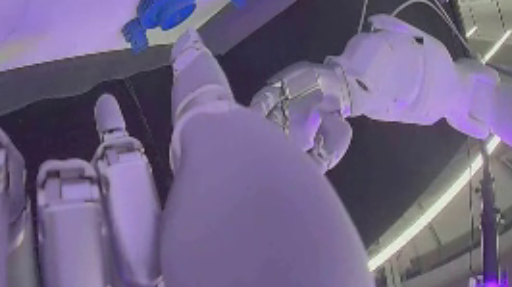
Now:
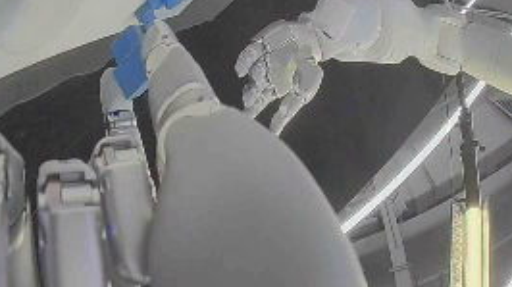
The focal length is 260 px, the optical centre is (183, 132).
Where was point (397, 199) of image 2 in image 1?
[401, 257]
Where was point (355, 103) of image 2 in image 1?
[367, 157]
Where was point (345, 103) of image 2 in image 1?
[357, 156]
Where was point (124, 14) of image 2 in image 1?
[105, 29]
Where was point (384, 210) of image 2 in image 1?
[388, 267]
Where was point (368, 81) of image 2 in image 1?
[383, 135]
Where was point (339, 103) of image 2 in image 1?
[351, 155]
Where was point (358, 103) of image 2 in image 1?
[371, 157]
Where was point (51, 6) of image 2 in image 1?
out of view
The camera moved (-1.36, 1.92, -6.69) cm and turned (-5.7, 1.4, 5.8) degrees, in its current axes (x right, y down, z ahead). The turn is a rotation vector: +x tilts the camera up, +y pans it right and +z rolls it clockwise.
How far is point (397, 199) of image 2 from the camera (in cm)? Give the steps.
Same point in image 1: (401, 257)
Lens distortion: too large to triangulate
Estimated depth ≈ 253.8 cm
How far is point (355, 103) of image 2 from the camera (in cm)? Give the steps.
Same point in image 1: (367, 157)
Lens distortion: too large to triangulate
Estimated depth ≈ 117.4 cm
